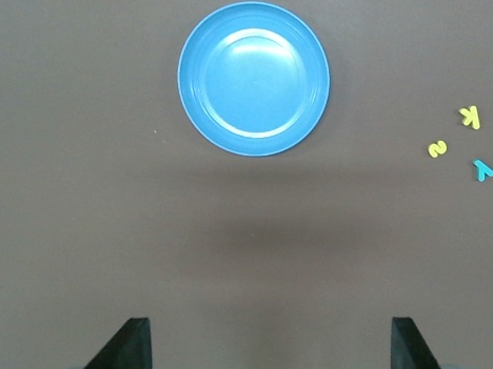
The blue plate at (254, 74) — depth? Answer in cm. 55 centimeters
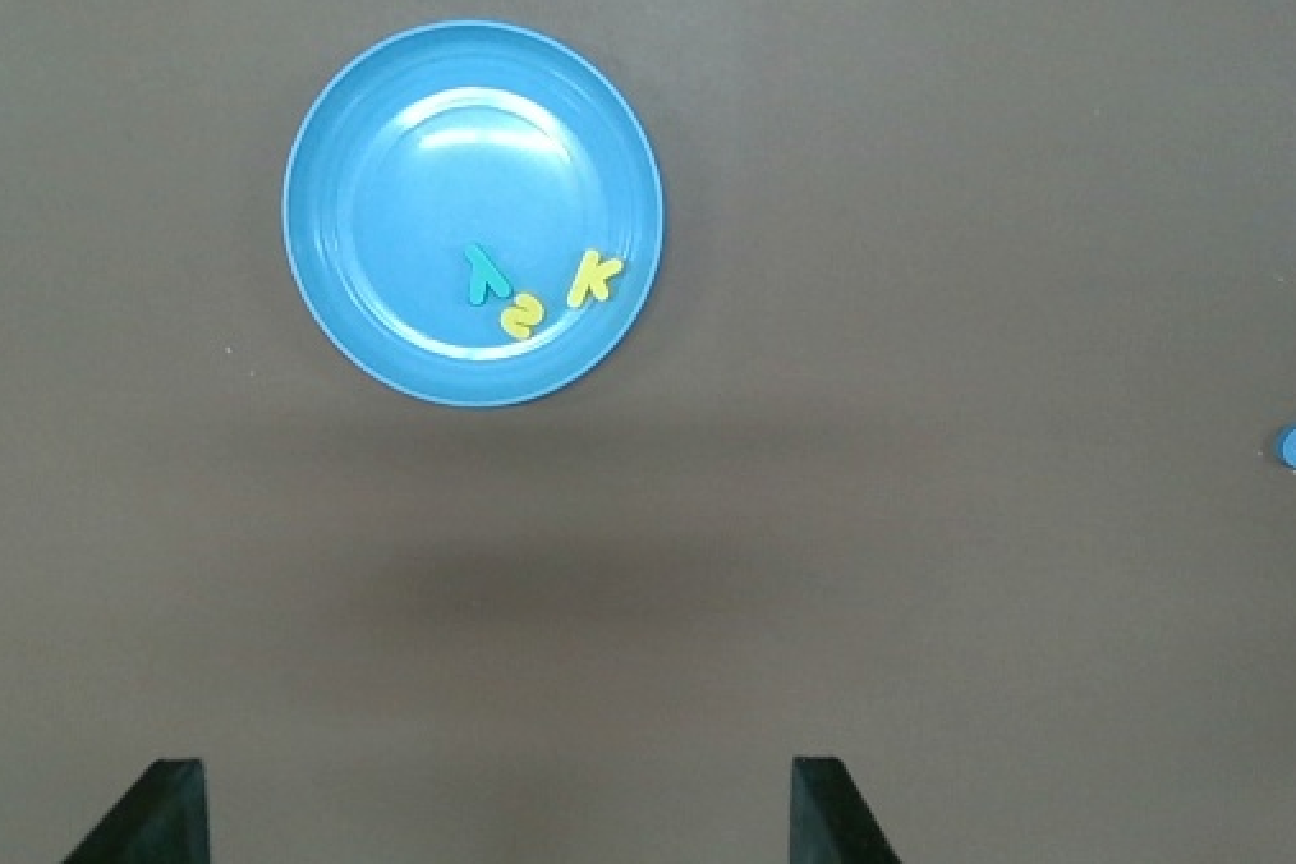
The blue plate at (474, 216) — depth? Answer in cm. 53 centimeters
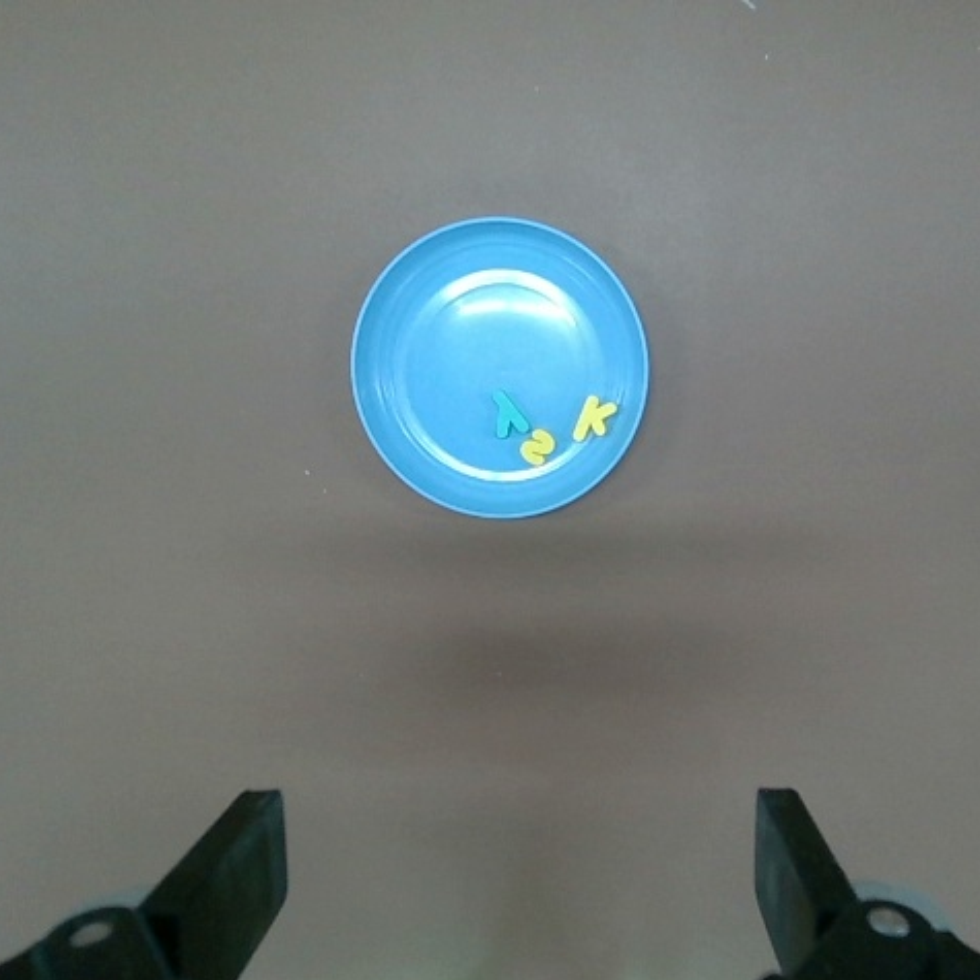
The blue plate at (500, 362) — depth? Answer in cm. 55 centimeters
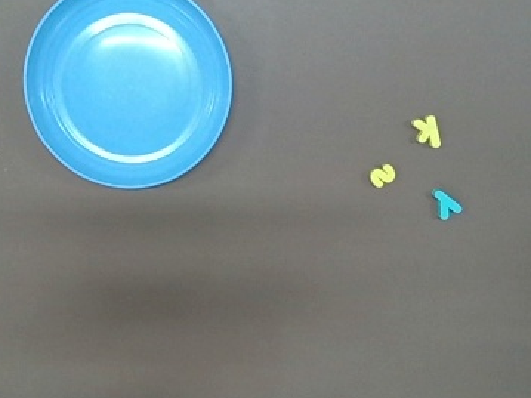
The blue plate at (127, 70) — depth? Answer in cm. 56 centimeters
